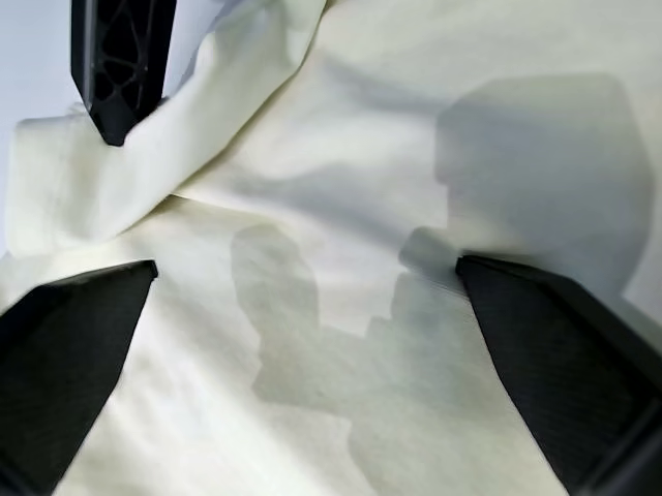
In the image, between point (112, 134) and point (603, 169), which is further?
point (112, 134)

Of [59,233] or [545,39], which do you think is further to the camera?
[59,233]

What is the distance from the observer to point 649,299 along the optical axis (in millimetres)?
73

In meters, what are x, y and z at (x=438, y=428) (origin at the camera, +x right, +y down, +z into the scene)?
(0.029, 0.045, 0.086)

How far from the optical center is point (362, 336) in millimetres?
90

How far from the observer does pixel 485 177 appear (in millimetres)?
92

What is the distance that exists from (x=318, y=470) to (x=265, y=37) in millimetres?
144

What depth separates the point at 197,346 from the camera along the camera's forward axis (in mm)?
112

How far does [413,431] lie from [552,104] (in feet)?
0.325

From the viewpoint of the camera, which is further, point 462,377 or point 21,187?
point 21,187

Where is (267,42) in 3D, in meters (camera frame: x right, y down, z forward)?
(-0.023, -0.082, 0.117)

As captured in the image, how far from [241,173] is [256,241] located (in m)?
0.028

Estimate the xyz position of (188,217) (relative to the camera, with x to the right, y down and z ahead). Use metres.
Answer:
(-0.055, -0.017, 0.121)

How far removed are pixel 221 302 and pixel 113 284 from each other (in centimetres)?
3.9

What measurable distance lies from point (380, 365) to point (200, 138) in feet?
0.350

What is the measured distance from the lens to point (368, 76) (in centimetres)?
10.7

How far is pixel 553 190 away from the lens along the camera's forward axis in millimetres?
85

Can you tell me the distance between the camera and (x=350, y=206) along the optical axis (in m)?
0.096

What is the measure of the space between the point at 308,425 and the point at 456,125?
0.324 ft

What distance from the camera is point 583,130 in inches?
3.25

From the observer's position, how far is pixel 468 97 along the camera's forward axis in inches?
3.80
